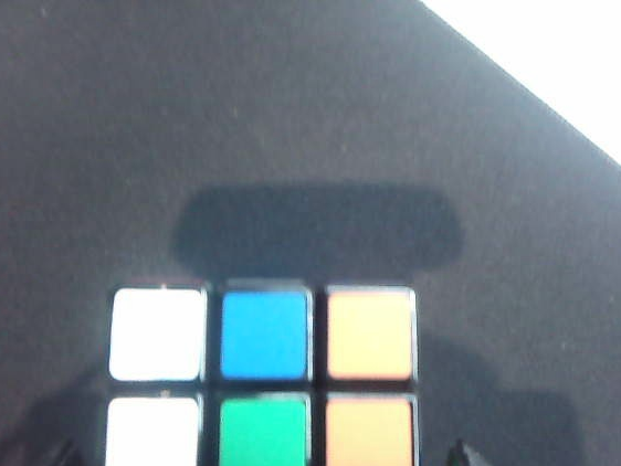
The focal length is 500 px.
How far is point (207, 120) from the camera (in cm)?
15.3
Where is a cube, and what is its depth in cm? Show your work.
Pixel: (264, 399)
Edge pixels: (220, 442), (309, 442)
Apparent span = 309 - 220 = 89 px
Physical span: about 1.6 cm
Distance = focal length * physical span / apparent span = 500 * 1.6 / 89 = 9.0 cm
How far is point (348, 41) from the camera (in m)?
0.157
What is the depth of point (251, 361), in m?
0.090
